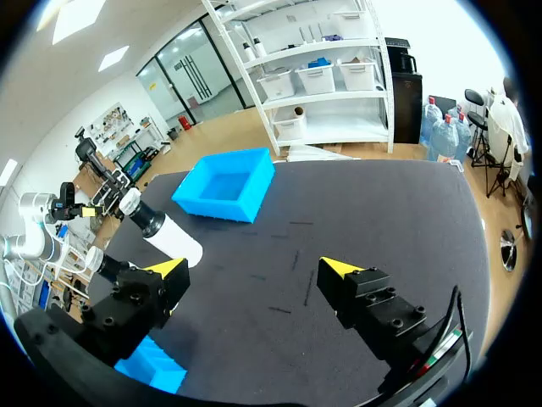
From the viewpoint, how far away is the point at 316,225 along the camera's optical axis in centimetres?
31.1

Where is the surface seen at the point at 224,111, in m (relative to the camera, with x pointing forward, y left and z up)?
(3.678, 0.830, 1.979)

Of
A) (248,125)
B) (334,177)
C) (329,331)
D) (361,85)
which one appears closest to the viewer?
(329,331)

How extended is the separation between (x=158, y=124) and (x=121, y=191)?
9.916 ft

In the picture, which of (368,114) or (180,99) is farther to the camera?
(180,99)

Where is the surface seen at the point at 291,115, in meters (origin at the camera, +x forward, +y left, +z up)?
(1.445, -0.267, 0.729)

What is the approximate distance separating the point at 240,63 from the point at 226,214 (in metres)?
1.39

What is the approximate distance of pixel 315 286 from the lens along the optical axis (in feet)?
0.78

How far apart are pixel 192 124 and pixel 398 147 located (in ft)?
14.65

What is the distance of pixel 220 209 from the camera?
0.37 metres

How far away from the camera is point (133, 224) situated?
0.59 meters

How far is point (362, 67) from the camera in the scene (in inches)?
32.89

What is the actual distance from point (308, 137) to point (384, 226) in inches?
56.64

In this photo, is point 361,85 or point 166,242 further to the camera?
point 361,85

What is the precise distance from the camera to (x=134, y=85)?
3.18m

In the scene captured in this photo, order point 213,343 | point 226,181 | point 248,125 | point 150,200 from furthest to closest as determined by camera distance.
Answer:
point 248,125, point 150,200, point 226,181, point 213,343

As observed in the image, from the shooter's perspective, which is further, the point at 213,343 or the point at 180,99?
the point at 180,99

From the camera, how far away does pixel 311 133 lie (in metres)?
1.55

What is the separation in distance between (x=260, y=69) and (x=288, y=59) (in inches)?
12.04

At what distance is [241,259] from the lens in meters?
0.32

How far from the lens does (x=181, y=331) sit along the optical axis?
0.25 metres

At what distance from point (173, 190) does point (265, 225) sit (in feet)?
1.44

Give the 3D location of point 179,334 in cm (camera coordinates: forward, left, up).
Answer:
(24.3, 15.6, -26.0)
